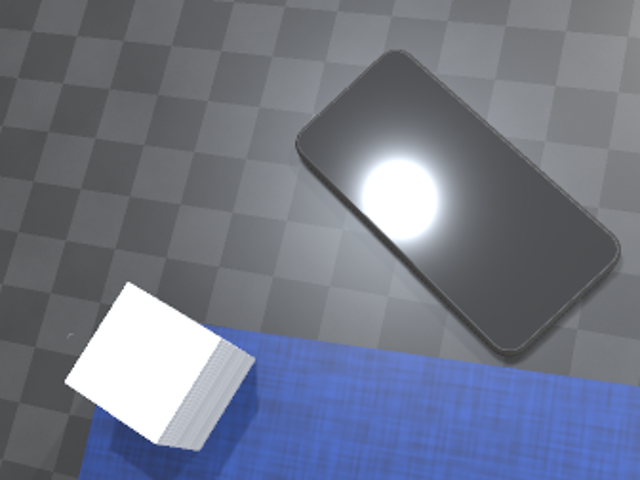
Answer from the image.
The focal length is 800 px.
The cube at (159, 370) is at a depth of 320 mm.
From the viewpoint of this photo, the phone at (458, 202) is 359 mm away.
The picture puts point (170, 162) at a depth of 406 mm.
